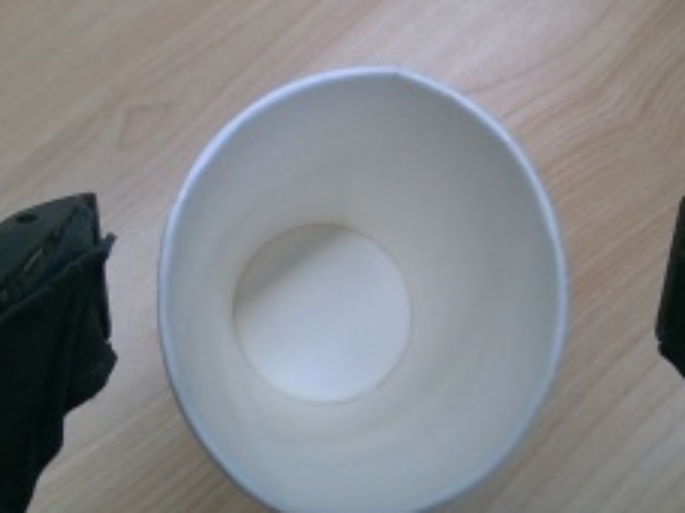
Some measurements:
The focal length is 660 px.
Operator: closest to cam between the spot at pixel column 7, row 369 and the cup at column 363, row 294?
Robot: the spot at pixel column 7, row 369
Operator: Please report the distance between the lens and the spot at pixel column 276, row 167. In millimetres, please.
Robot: approx. 144 millimeters
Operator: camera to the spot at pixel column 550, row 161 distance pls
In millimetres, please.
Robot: approx. 217 millimeters
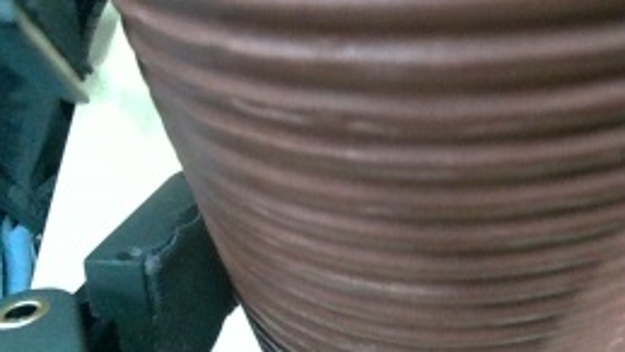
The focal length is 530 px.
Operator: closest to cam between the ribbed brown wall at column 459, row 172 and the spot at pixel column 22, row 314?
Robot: the ribbed brown wall at column 459, row 172
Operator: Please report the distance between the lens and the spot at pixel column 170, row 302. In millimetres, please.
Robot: approx. 72 millimeters
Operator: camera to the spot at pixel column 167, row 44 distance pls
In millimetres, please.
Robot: approx. 43 millimeters
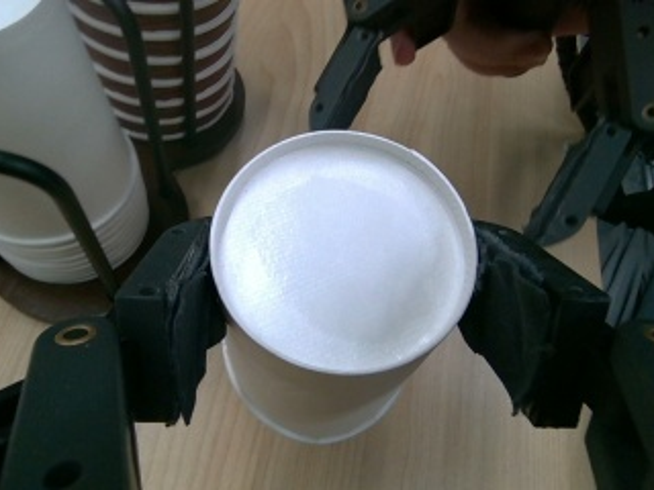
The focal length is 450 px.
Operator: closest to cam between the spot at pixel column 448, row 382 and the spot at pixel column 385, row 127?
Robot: the spot at pixel column 448, row 382
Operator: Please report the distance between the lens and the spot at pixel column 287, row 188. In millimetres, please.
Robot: approx. 94 millimeters
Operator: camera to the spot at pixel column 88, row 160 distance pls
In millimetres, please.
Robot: approx. 160 millimeters
